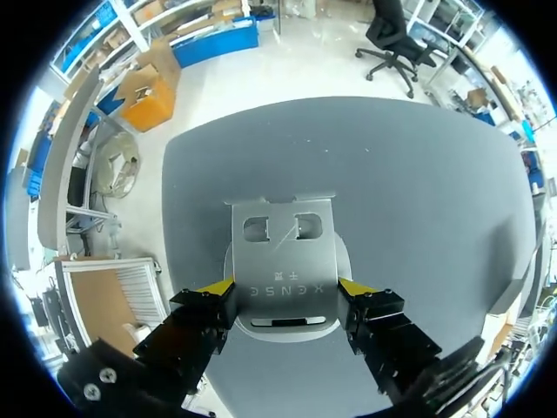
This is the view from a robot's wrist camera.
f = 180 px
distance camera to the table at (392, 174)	0.190 m
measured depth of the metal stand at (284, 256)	0.108 m
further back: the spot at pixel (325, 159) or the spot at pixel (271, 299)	the spot at pixel (325, 159)
